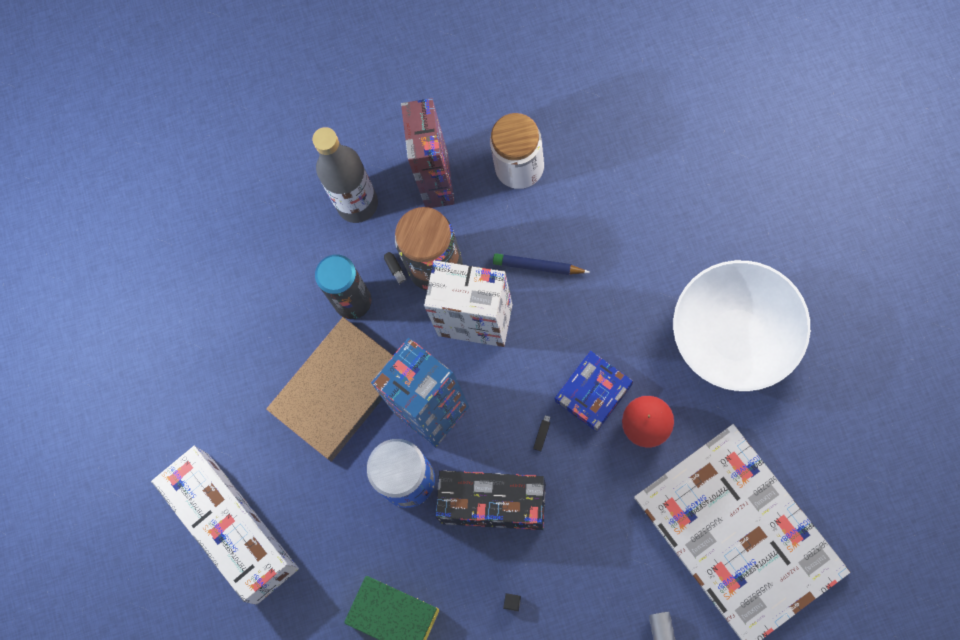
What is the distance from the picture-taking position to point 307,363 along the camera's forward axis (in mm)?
1782

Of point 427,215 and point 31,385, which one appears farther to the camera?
point 31,385

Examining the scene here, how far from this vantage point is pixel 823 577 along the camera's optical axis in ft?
5.458

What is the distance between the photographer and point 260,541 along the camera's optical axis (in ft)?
5.518

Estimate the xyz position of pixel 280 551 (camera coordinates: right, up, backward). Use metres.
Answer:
(-0.257, -0.298, -1.702)

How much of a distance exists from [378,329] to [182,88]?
47.6 cm

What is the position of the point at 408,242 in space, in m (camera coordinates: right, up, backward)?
(-0.091, 0.099, -1.691)

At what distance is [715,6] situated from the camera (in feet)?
6.225

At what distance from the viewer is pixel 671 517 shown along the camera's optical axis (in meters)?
1.699

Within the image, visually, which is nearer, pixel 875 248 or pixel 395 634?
pixel 395 634

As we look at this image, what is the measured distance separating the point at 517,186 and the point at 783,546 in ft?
1.966

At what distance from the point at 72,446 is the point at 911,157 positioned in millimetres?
1215

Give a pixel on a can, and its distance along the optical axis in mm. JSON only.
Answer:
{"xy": [400, 473], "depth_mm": 1648}

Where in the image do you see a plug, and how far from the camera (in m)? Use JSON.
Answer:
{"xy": [542, 434], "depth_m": 1.751}

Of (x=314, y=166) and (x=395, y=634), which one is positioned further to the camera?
(x=314, y=166)

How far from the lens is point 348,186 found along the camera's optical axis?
5.671 ft

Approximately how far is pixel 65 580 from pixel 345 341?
0.488 meters

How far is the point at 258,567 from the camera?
1.673 metres

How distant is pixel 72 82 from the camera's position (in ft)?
6.410
